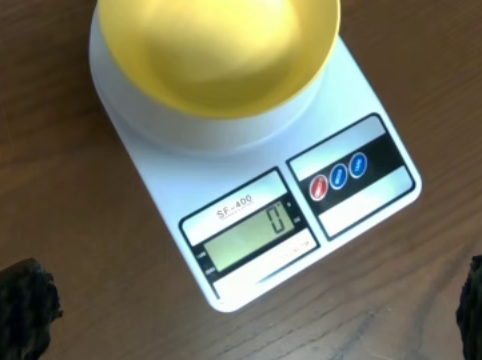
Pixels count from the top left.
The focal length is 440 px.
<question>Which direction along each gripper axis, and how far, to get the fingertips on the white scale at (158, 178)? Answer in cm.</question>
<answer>Using the gripper's own axes, the move from the fingertips to the white scale at (158, 178) is 6 cm to the left, 6 cm down and 14 cm forward.</answer>
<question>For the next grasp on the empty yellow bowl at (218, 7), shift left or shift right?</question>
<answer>Left for the empty yellow bowl at (218, 7).</answer>
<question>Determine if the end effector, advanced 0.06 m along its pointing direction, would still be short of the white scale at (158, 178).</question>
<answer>yep</answer>
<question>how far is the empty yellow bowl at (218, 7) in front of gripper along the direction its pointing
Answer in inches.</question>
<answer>8 in ahead.</answer>
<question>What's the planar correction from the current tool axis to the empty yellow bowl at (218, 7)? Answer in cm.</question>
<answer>Go 2 cm to the left and 3 cm up.</answer>
